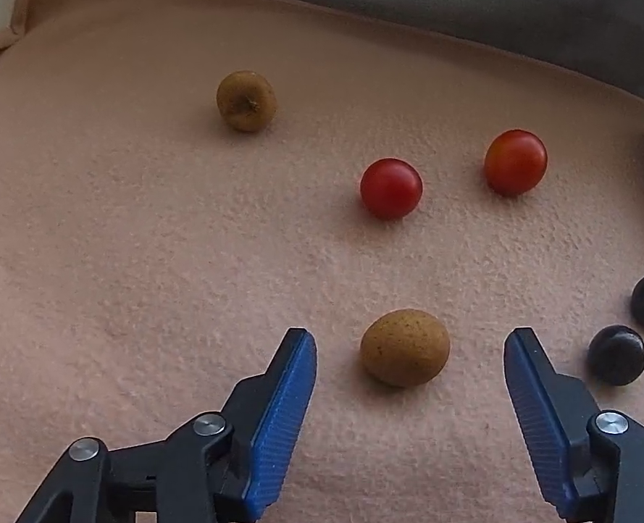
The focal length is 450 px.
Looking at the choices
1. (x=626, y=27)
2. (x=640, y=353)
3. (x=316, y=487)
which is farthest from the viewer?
(x=626, y=27)

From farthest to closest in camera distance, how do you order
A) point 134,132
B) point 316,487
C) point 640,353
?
point 134,132 → point 640,353 → point 316,487

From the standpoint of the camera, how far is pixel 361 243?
6.79 inches

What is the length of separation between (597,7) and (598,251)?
0.179m

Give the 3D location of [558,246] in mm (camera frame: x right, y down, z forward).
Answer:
(109, -6, 187)

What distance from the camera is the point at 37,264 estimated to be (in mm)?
141

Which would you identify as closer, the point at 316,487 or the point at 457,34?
the point at 316,487

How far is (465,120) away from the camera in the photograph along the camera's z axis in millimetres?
234

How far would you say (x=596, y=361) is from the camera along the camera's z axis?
0.142 meters

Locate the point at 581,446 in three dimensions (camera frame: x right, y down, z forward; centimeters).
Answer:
(4.5, 3.5, 6.5)

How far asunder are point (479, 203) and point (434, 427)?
110mm

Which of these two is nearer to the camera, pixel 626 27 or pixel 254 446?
pixel 254 446

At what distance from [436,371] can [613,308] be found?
10.1 centimetres

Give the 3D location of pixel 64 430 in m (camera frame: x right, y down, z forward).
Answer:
(-0.079, 0.051, 0.110)

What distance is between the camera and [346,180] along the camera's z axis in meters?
0.191

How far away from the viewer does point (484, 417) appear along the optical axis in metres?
0.133

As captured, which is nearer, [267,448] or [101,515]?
[101,515]

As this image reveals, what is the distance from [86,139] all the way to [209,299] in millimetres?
104

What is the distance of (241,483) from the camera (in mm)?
71

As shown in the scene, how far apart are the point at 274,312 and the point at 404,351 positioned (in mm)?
45

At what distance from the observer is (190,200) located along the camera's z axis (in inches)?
6.75

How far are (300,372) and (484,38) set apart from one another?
0.266 m

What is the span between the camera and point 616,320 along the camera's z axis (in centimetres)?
16.5
